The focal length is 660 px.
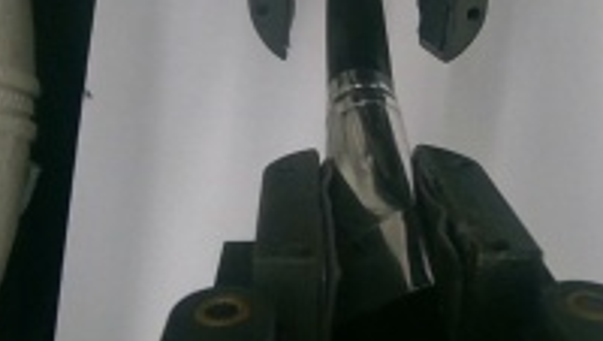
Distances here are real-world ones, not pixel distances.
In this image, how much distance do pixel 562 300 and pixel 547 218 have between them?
181mm

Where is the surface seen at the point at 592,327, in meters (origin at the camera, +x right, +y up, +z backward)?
(0.030, -0.016, -0.067)

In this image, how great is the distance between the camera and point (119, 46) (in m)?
0.242

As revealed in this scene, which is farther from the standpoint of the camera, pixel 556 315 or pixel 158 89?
pixel 158 89

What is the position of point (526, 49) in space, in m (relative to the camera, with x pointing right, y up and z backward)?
(0.084, 0.045, -0.242)

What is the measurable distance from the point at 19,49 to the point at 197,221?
12.6 cm

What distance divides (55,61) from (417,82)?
0.187 m

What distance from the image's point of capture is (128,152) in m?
0.241

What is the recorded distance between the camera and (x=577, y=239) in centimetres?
24.2

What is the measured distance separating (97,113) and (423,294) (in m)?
0.188

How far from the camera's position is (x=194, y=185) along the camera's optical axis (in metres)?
0.241

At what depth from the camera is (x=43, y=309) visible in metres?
0.323

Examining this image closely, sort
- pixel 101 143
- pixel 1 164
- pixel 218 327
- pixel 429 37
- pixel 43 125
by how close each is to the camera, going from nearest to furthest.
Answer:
pixel 218 327 < pixel 429 37 < pixel 101 143 < pixel 1 164 < pixel 43 125

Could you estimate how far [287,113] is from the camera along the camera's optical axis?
0.242 meters

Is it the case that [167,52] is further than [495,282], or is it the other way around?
[167,52]

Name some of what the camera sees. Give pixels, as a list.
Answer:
- silver ferrule (369, 143)

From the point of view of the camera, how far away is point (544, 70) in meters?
0.242

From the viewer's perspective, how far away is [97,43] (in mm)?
241
